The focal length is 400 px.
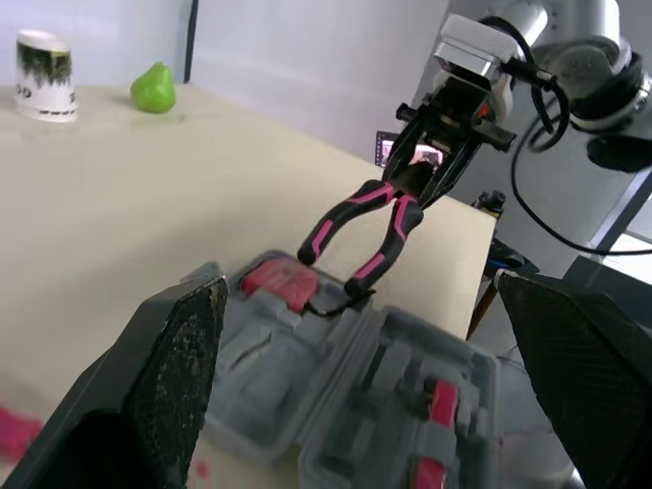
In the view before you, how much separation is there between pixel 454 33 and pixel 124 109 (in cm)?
61.6

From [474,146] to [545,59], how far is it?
4.53 inches

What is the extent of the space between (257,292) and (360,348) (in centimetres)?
9.7

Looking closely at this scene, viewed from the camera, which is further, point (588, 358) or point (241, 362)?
point (241, 362)

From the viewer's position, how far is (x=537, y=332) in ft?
0.280

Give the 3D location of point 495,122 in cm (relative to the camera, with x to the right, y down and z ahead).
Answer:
(12.8, -9.6, 31.1)

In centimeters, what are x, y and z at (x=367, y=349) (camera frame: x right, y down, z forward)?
(2.9, 8.2, 31.8)

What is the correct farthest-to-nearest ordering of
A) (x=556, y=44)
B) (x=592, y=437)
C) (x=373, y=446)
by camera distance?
(x=556, y=44)
(x=373, y=446)
(x=592, y=437)

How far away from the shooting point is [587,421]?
0.069m

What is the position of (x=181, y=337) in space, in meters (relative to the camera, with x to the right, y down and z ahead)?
(-0.027, 0.017, 0.072)

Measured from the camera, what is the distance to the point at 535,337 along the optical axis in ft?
0.283

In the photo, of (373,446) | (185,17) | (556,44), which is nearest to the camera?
(373,446)

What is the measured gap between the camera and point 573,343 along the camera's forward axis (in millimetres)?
73

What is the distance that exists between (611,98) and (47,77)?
0.663 metres

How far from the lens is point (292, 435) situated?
23.1 centimetres

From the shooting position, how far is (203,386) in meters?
0.082

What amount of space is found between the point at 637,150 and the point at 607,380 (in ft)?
1.304

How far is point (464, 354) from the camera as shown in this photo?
350 millimetres

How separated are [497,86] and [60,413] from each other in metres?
0.305

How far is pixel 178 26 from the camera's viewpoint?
37.10 inches

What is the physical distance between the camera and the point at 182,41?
97.3cm

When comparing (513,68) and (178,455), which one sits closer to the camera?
(178,455)
